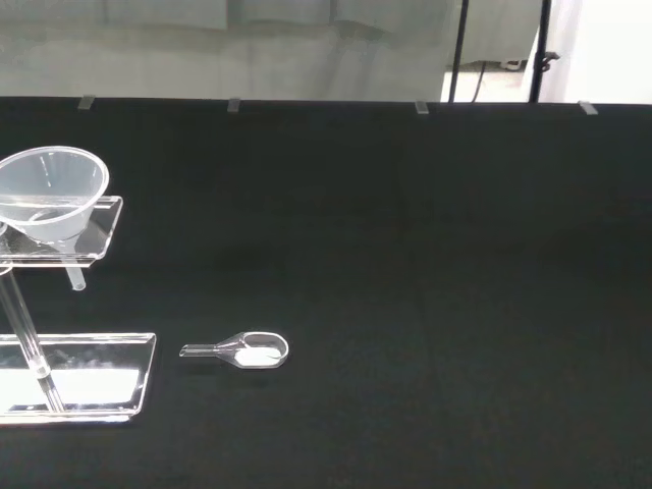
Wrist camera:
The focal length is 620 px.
<question>Pixel x=201, y=338 vs pixel x=89, y=215, which is nearer the lens?
A. pixel x=201, y=338
B. pixel x=89, y=215</question>
<answer>B</answer>
<question>How far into the scene is pixel x=580, y=258, counting from the camera?
A. 21.2 cm
B. 40.3 cm
C. 76.7 cm</question>
<answer>C</answer>
<question>the camera and pixel x=324, y=290 less than 30 cm apart?
A. Yes
B. No</question>
<answer>B</answer>
<question>Estimate depth: pixel x=362, y=473.
A. 53.6 cm
B. 104.0 cm</question>
<answer>A</answer>
<question>From this vantage point, how far off is pixel x=77, y=48?
A. 17.2 cm
B. 34.5 cm
C. 140.0 cm
D. 69.5 cm</question>
<answer>C</answer>
